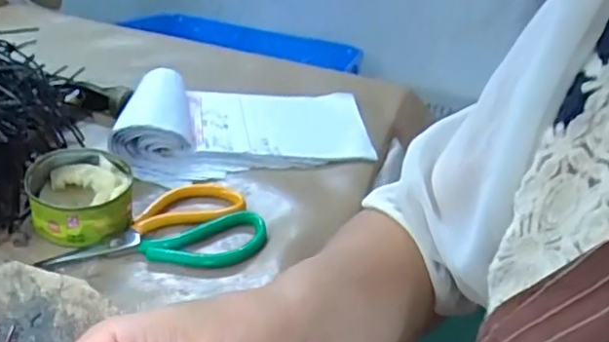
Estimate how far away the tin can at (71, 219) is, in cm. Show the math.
Endpoints: (24, 190), (132, 190)
Actual span ≈ 8.9 cm
Span in the image = 132 - 24 = 108 px
Focal length ≈ 600 px
Depth = focal length × actual span / span in the image = 600 × 8.9 / 108 = 49.4 cm
